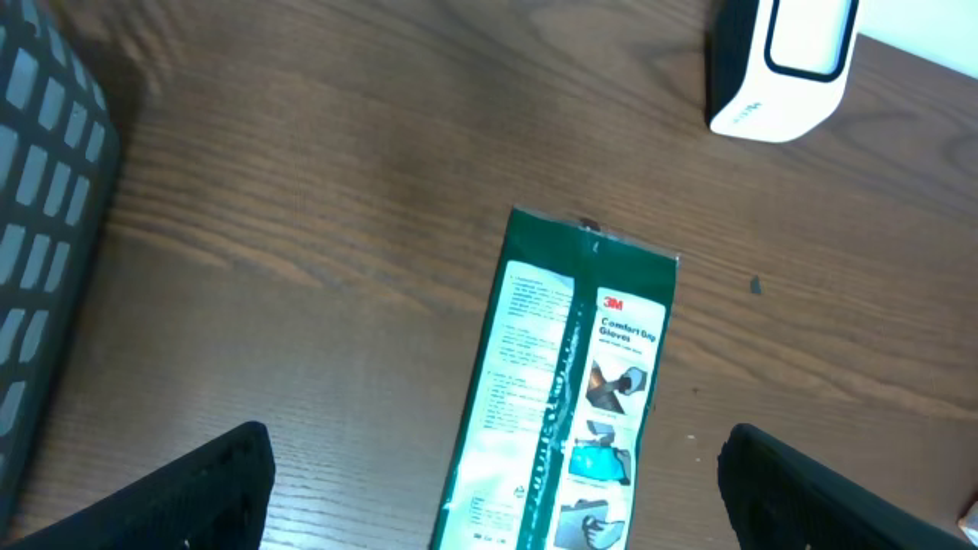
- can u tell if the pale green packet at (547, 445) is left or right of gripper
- For alignment with the pale green packet, the direction of travel is right.
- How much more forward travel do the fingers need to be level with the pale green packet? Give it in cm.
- The remaining forward travel before the fingers are even with the pale green packet is 19 centimetres.
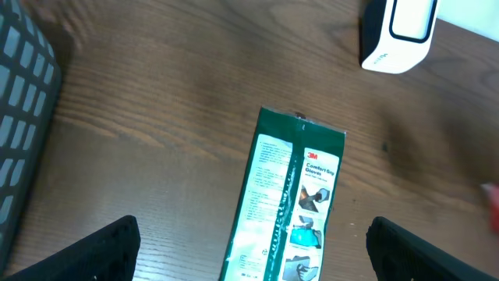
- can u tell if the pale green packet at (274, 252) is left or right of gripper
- For alignment with the pale green packet, the direction of travel is right.
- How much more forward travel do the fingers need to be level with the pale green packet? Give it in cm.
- The remaining forward travel before the fingers are even with the pale green packet is 17 centimetres.
